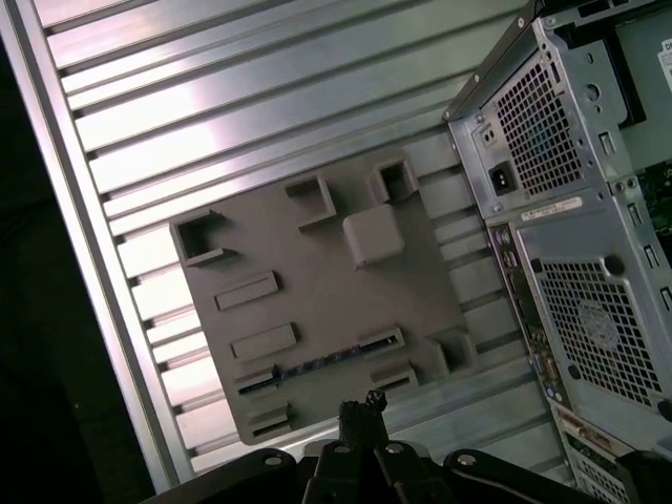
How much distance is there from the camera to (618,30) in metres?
0.219

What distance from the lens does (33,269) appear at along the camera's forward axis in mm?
1172

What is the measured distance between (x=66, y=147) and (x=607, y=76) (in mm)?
411

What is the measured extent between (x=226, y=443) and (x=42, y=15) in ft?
1.372

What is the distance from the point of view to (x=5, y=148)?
1192 mm

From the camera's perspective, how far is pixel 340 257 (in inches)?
14.32

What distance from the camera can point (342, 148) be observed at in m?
0.373

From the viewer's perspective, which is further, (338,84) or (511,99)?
(338,84)

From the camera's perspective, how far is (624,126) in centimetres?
20.8

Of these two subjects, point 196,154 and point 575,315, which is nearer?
point 575,315

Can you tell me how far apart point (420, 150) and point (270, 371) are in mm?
233

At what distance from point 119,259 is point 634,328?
0.384 metres

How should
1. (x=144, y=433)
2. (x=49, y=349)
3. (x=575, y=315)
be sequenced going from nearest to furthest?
(x=575, y=315), (x=144, y=433), (x=49, y=349)

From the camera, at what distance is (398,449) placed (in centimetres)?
11.4

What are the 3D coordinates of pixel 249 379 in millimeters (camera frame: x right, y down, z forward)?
(-71, 100, 338)

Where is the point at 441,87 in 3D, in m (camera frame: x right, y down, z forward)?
(0.096, -0.154, 0.377)

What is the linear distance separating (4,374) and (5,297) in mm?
214

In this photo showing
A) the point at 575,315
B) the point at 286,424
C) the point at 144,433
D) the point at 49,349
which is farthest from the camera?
the point at 49,349

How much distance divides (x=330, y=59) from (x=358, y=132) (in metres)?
0.072

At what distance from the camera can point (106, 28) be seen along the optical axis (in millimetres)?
371

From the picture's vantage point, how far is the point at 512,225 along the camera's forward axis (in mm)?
314

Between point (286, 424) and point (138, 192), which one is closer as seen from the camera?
point (286, 424)

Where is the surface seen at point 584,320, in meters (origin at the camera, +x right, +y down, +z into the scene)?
(0.159, 0.041, 0.263)
